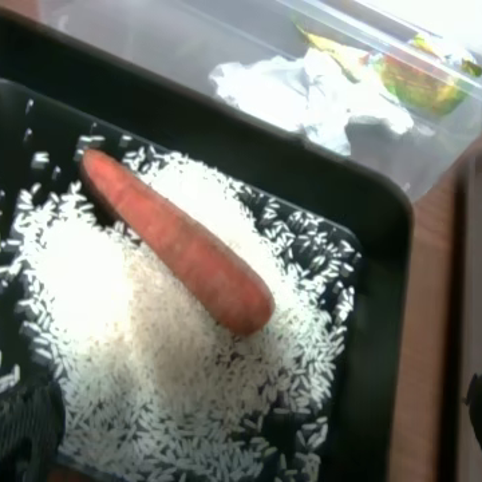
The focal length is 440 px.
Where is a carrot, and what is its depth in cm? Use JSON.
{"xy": [217, 276], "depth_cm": 18.9}
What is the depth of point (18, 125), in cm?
24.2
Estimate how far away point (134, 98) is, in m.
0.251
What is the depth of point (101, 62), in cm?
24.3
